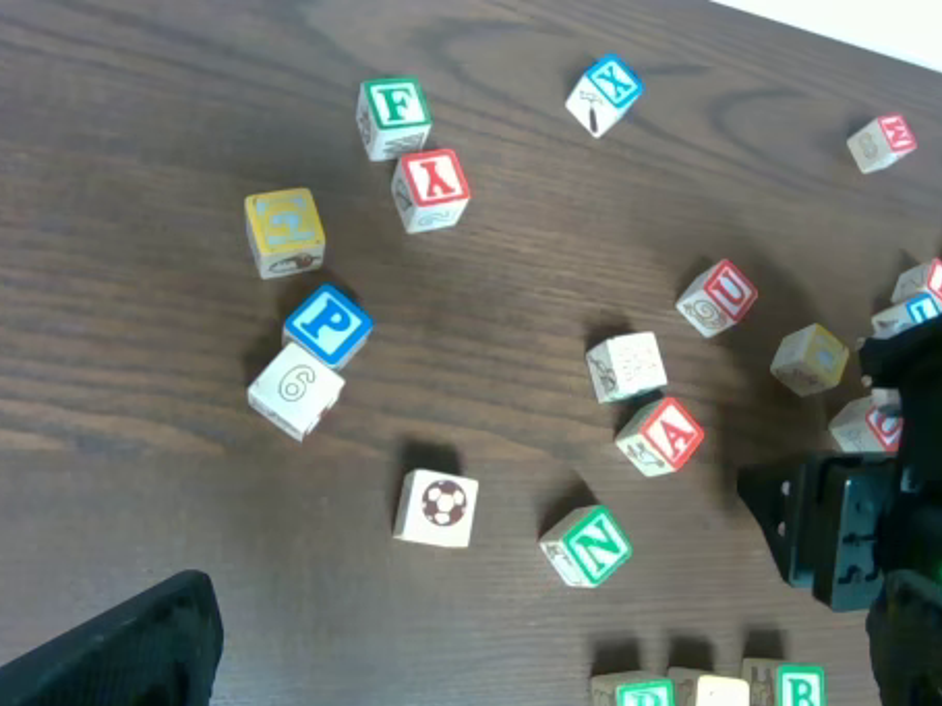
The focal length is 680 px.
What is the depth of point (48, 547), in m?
0.27
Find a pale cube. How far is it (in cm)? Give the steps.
Position in the image: (721, 297)
Opposite edges: (693, 324), (742, 274)
Size in the image = √((742 - 693)² + (324 - 274)²) = 70 px
Actual size ≈ 4.1 cm
Depth = focal length × actual size / size in the image = 680 × 4.1 / 70 = 39.8 cm
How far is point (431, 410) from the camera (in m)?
0.34
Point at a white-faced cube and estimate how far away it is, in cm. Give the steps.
Position in the image: (297, 386)
Opposite edges: (271, 419), (317, 363)
Size in the image = √((317 - 271)² + (419 - 363)²) = 72 px
Actual size ≈ 3.1 cm
Depth = focal length × actual size / size in the image = 680 × 3.1 / 72 = 29.3 cm
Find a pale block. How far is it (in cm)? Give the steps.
Position in the image: (439, 495)
Opposite edges: (400, 502), (472, 514)
Size in the image = √((472 - 400)² + (514 - 502)²) = 73 px
Actual size ≈ 3.3 cm
Depth = focal length × actual size / size in the image = 680 × 3.3 / 73 = 30.7 cm
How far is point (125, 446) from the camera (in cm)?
29.1
